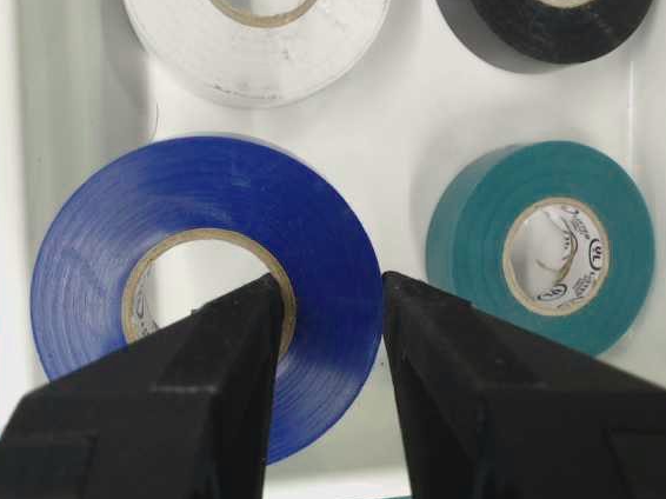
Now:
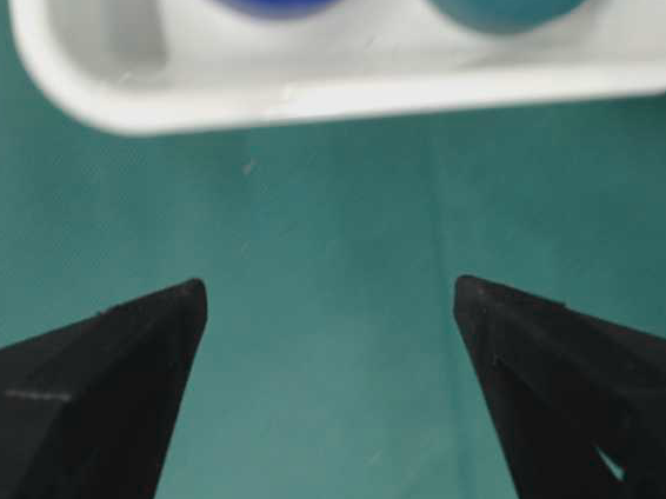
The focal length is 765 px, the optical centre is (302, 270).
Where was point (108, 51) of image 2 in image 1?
hidden
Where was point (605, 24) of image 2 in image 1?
[629, 355]
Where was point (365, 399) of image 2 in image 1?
out of view
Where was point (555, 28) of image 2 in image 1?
hidden
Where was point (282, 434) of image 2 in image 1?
out of view
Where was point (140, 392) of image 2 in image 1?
on the gripper
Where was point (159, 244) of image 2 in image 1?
out of view
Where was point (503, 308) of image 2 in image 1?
on the gripper
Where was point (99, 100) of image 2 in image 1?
out of view
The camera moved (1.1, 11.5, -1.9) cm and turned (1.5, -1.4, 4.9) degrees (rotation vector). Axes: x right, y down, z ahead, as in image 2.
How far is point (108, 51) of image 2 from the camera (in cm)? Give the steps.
In image 1: hidden, so can't triangulate
Depth ≈ 24.2 cm
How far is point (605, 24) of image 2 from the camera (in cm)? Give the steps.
In image 1: (629, 355)
Lens distortion: small
Corrected for the turn = (629, 355) rotated by (-1.5, 1.4, -4.9) degrees = (659, 347)
Shift in y = 347 - 24 = 323 px
Pixels from centre = 347 - 270 = 77 px
Depth = (focal length × move down - pixels from centre × move ahead) / shift = (765 × 11.5 - 77 × (-1.9)) / 323 = (8797.5 - (-146.3)) / 323 = 8943.8 / 323 = 27.7 cm
